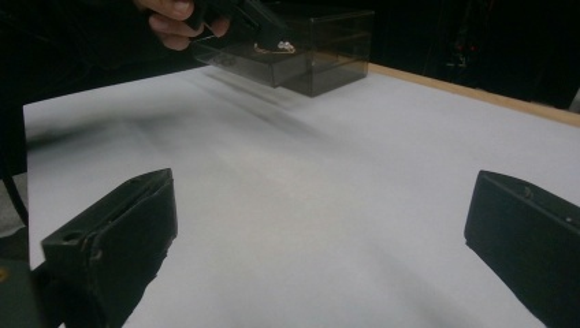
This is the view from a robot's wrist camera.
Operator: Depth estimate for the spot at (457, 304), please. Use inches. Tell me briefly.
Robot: From where the picture was taken, the spot at (457, 304) is about 7 inches away.
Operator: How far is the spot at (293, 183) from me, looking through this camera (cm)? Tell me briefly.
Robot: From the viewpoint of this photo, the spot at (293, 183) is 27 centimetres away.
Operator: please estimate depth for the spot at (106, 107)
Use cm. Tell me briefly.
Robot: In this image, the depth of the spot at (106, 107) is roughly 44 centimetres.
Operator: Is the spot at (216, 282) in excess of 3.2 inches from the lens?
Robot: yes
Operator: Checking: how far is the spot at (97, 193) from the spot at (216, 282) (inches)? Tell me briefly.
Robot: The real-world distance between the spot at (97, 193) and the spot at (216, 282) is approximately 6 inches.
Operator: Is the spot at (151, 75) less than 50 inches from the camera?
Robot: yes
